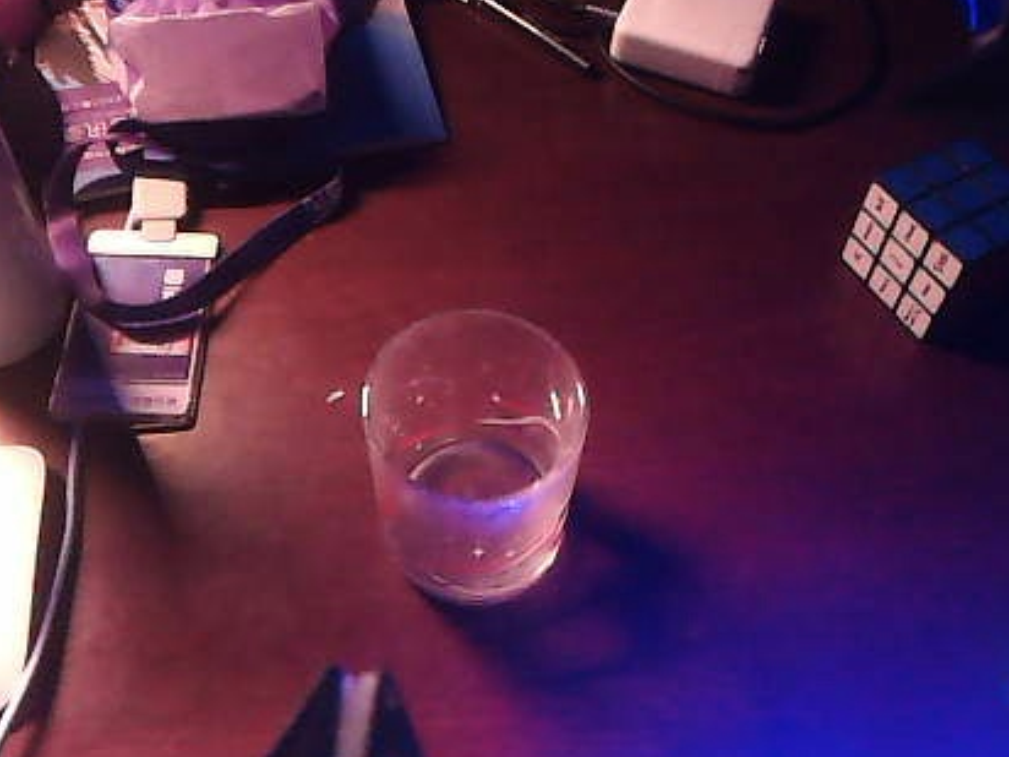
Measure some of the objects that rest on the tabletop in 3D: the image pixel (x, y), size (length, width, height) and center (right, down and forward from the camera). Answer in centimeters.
clear drinking glass: [476, 422]; [7.7, 7.7, 9.5]; [-1.1, 3.3, 42.6] cm

